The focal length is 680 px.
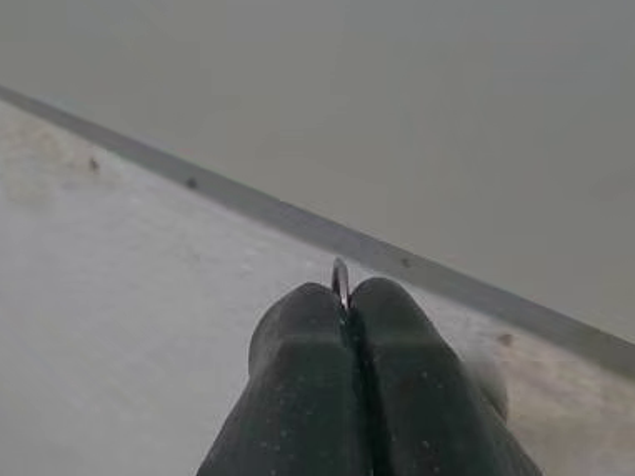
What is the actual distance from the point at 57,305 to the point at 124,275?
0.06 m

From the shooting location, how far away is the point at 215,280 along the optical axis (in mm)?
239

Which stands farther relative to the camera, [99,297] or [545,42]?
[99,297]

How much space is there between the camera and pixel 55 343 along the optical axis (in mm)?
325

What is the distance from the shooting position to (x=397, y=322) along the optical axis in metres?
0.08

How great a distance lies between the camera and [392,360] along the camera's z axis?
73 mm

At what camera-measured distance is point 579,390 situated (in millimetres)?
171

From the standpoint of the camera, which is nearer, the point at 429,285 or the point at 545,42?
the point at 545,42

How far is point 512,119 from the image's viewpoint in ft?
0.52

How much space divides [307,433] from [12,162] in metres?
0.27

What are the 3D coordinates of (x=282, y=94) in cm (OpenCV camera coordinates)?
(-1.0, -4.1, 19.4)

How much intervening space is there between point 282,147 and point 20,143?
146 mm

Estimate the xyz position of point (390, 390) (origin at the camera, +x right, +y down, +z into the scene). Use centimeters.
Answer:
(0.7, 1.6, 6.9)

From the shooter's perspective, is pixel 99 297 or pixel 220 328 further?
pixel 99 297

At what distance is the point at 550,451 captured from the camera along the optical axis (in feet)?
0.59

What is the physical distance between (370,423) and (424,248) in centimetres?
11.8

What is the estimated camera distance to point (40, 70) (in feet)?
0.85
